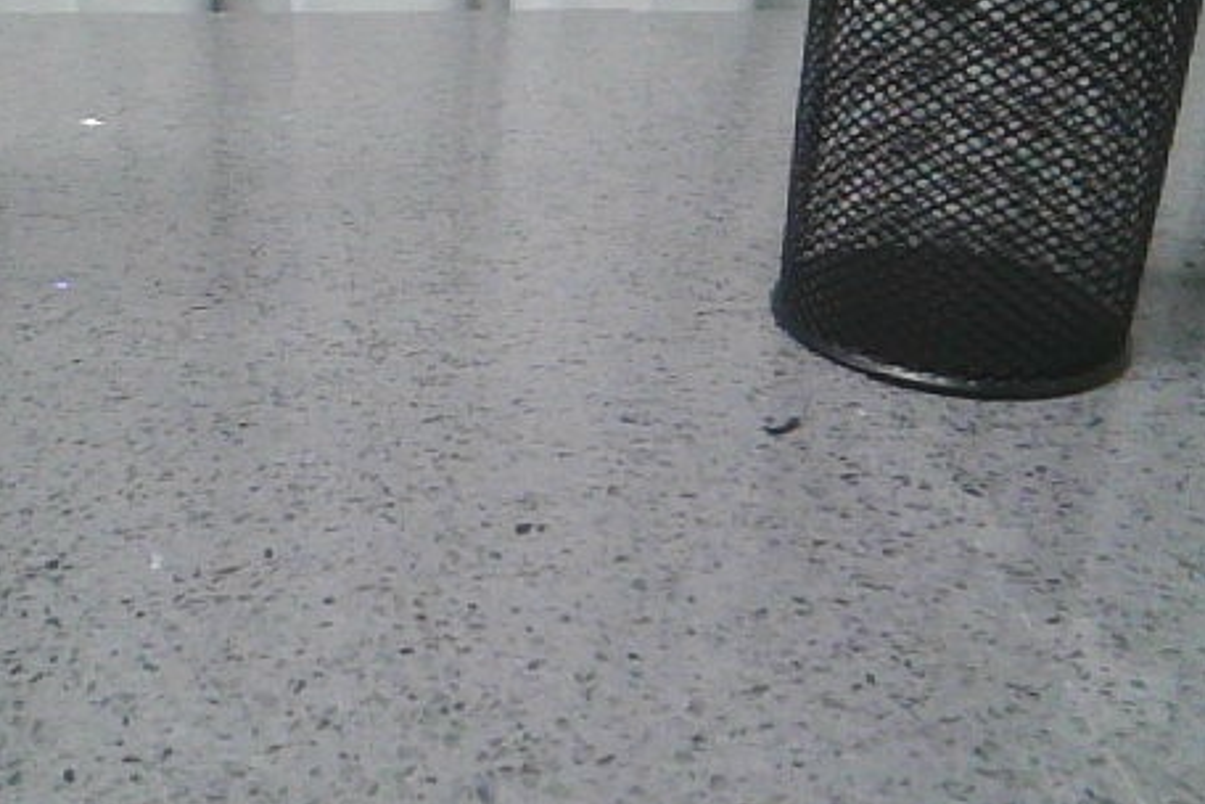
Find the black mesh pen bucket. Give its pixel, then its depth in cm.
(986, 83), 26.1 cm
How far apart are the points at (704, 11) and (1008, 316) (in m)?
0.421
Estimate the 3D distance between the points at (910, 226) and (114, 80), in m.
0.502
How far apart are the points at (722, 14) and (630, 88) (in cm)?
6.0
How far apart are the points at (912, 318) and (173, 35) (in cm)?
48.7
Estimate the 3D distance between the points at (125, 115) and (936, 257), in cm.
50.4
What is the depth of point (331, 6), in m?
0.674
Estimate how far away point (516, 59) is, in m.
0.694
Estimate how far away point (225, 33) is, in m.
0.721
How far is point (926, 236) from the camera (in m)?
0.278
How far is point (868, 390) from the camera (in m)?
0.289
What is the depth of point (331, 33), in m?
0.677
